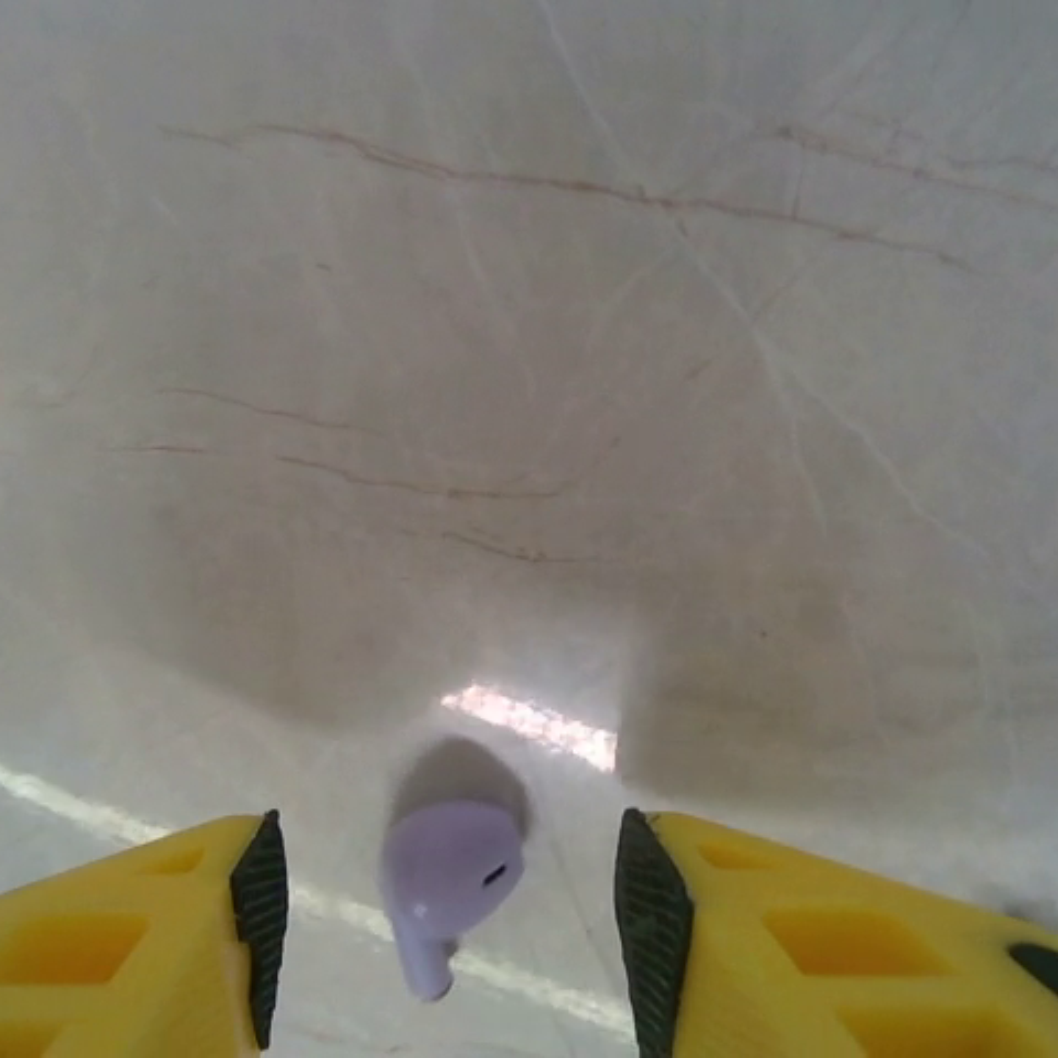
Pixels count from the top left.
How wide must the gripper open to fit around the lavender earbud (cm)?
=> Approximately 1.4 cm.
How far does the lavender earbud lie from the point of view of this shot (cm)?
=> About 10.0 cm from the camera.
